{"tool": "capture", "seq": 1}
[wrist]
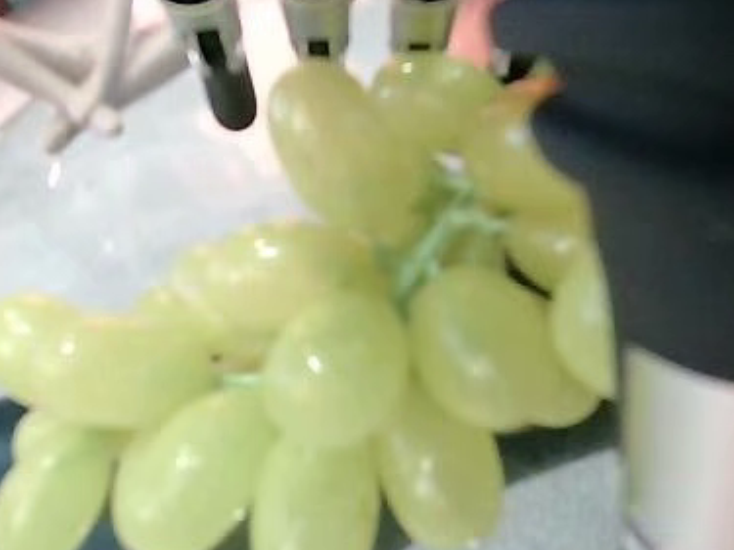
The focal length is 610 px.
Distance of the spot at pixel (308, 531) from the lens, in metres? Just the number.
0.110
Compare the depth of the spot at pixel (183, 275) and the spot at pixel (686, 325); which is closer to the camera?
spot at pixel (686, 325)
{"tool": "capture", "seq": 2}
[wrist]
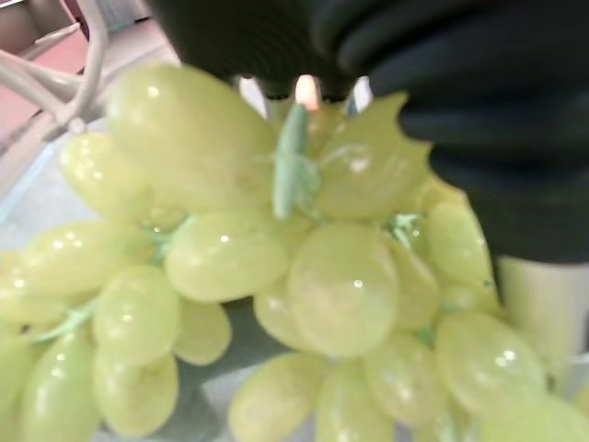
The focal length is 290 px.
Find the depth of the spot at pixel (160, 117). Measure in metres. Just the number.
0.061
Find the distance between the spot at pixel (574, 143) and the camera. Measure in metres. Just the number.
0.040
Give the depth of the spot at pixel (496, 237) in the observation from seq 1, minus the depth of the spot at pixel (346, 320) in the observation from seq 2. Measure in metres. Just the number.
0.052
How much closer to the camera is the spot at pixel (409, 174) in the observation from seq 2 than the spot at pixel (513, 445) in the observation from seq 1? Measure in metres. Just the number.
0.062
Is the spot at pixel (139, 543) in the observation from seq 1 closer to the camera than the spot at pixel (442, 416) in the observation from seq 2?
No
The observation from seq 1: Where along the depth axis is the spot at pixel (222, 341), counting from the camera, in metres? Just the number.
0.129
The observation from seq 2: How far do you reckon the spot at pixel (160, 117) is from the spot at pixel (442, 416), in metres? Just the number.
0.099
